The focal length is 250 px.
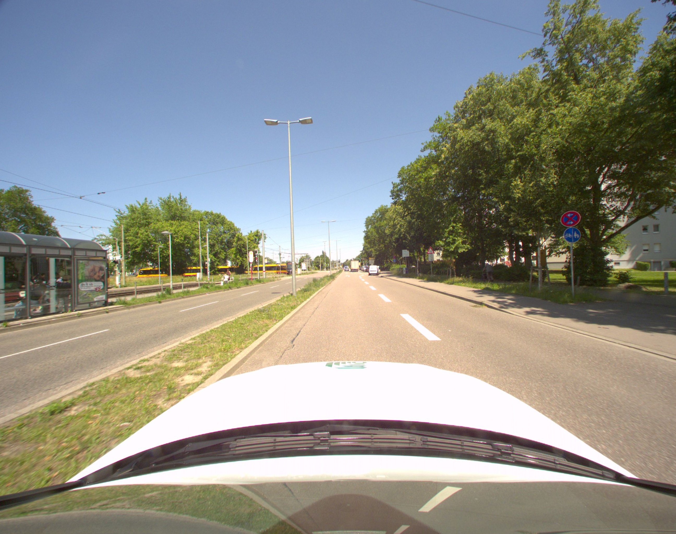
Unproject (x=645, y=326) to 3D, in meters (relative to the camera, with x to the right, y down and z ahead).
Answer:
(6.99, 1.39, 5.83)

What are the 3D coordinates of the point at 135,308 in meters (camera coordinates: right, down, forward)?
(-10.04, 2.04, 12.26)

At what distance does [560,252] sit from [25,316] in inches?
1985

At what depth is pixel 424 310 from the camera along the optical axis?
8.78 meters

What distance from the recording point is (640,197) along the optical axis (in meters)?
13.0

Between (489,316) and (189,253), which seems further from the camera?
(189,253)

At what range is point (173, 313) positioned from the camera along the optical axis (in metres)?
9.97

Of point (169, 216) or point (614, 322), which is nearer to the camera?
point (614, 322)

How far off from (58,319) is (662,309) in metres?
19.7

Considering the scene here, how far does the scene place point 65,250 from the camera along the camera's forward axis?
984 cm

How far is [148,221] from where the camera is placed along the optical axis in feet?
187

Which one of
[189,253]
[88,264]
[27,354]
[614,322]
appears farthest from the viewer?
[189,253]

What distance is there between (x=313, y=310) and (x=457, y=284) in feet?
42.7

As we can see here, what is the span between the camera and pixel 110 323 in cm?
848

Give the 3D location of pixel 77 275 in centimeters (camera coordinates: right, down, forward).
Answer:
(-1073, 39, 1022)

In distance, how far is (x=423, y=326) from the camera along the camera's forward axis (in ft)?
21.3

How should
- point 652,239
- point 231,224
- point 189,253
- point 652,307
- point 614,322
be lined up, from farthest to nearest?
point 231,224
point 189,253
point 652,239
point 652,307
point 614,322

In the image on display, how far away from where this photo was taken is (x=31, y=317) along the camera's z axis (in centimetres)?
873

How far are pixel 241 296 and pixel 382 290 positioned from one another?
8.88 meters

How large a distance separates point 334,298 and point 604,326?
9377 millimetres

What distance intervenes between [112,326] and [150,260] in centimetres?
6442

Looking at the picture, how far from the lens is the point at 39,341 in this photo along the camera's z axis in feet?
21.1
